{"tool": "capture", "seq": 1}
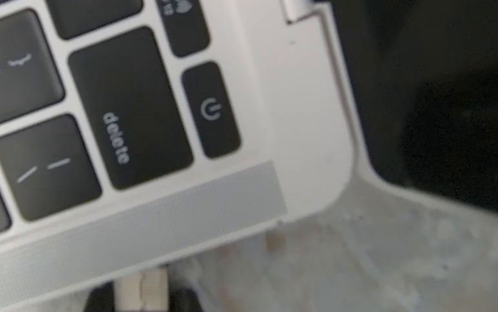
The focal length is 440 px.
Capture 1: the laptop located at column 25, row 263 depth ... 0.088 m
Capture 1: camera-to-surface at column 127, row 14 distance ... 0.073 m
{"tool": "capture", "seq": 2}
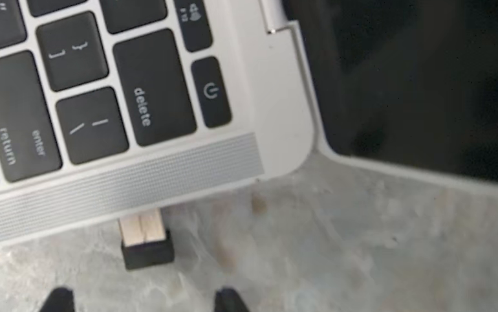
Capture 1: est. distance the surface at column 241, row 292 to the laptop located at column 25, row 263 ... 0.049 m
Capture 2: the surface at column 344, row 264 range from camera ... 0.142 m
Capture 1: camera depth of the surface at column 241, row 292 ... 0.110 m
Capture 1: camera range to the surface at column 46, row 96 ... 0.075 m
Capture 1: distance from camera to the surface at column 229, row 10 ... 0.078 m
